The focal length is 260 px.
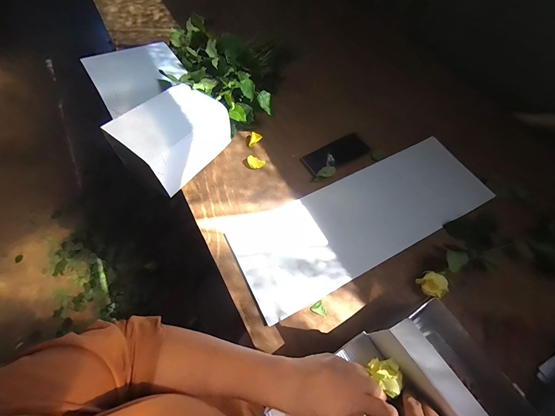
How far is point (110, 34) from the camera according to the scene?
89.7 centimetres

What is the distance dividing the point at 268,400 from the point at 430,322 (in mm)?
336

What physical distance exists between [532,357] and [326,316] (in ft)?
1.141

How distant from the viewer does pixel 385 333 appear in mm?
378

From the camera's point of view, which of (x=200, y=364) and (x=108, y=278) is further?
(x=108, y=278)

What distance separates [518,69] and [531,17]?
12.9 centimetres

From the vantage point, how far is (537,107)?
2.528 ft

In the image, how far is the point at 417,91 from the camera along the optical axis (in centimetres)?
88.3

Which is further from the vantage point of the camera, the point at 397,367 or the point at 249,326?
the point at 249,326

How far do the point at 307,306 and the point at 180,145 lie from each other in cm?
41.3

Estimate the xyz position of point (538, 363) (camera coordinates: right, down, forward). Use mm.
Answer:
(434, 259, 432)

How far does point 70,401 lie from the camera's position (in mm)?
199

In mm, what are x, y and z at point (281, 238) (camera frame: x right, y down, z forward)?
(9, 66, 562)

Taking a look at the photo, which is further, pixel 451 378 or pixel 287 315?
pixel 287 315

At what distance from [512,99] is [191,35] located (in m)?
0.977

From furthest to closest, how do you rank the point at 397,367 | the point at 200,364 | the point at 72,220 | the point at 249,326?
1. the point at 72,220
2. the point at 249,326
3. the point at 397,367
4. the point at 200,364

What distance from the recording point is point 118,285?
4.483 ft

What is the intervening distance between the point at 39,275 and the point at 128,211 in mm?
614

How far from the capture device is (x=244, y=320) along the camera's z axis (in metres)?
0.486

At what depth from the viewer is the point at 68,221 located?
158.0 cm

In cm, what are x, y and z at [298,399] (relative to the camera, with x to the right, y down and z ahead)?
(2.2, 19.6, 26.6)

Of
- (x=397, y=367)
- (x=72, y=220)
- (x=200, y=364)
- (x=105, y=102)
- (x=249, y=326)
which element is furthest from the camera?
(x=72, y=220)

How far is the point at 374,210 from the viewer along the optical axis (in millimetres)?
635
